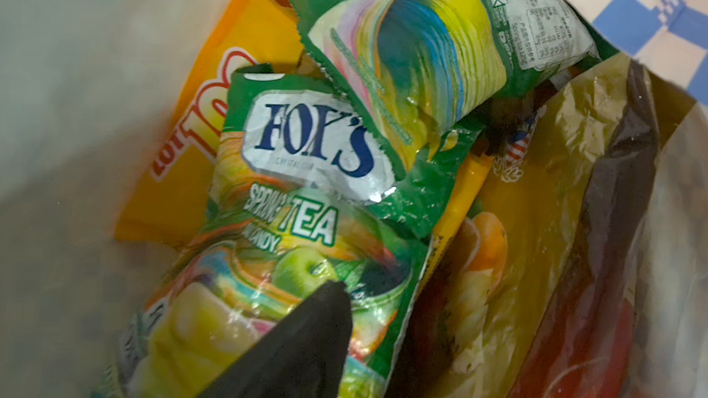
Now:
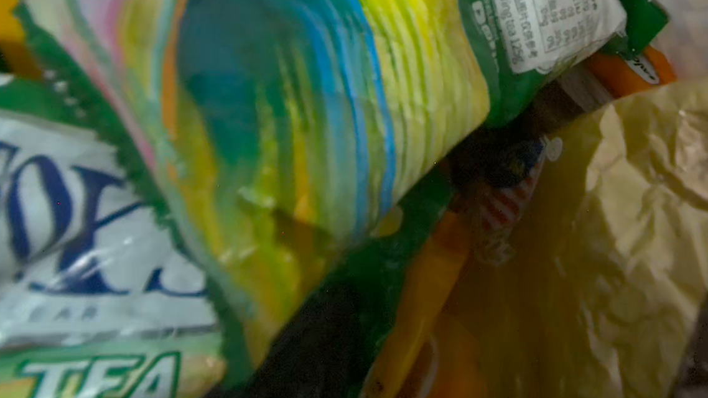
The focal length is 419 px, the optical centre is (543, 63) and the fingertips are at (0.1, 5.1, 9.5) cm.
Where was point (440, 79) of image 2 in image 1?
[482, 63]
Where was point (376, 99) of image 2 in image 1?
[454, 69]
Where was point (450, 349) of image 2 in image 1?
[485, 230]
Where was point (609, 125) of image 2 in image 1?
[567, 93]
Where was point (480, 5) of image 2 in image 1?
[503, 33]
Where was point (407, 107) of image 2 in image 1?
[468, 73]
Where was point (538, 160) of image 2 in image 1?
[535, 119]
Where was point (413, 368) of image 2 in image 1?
[459, 230]
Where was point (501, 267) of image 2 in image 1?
[515, 182]
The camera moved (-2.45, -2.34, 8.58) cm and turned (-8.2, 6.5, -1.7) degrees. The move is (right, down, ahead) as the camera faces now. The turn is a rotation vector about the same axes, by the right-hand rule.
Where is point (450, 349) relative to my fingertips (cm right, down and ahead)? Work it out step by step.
Same point in image 1: (485, 230)
Lens distortion: small
Without the rotation = (485, 230) rotated by (8.2, -6.5, 1.7) degrees = (435, 164)
Disparity in y = 164 - 349 = -185 px
Pixels from centre = 164 - 63 = 101 px
Depth = (focal length × move down - pixels from centre × move ahead) / disparity = (419 × (-2.34) - 101 × 8.58) / (-185) = (-980.46 - 866.58) / (-185) = -1847.04 / (-185) = 10.0 cm
Right of the camera ≈ -2.2 cm
Down from the camera ≈ 6.4 cm
Offset = (right, down, depth) - fingertips = (-2.2, 6.4, 10.0) - (0.1, 5.1, 9.5) = (-2.3, 1.3, 0.5) cm
Between the fingers? maybe
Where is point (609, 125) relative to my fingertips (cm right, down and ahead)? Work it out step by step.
Same point in image 1: (567, 93)
Lens distortion: small
Without the rotation = (567, 93) rotated by (8.2, -6.5, 1.7) degrees = (519, 33)
Disparity in y = 33 - 125 = -92 px
Pixels from centre = 33 - 63 = -30 px
Depth = (focal length × move down - pixels from centre × move ahead) / disparity = (419 × (-2.34) - (-30) × 8.58) / (-92) = (-980.46 - (-257.4)) / (-92) = -723.06 / (-92) = 7.9 cm
Right of the camera = (x - centre x) × depth / focal length = (609 - 543) × 7.9 / 419 = 1.2 cm
Down from the camera = (y - centre y) × depth / focal length = (125 - 63) × 7.9 / 419 = 1.2 cm
Offset = (right, down, depth) - fingertips = (1.2, 1.2, 7.9) - (0.1, 5.1, 9.5) = (1.1, -3.9, -1.6) cm
Between the fingers? no
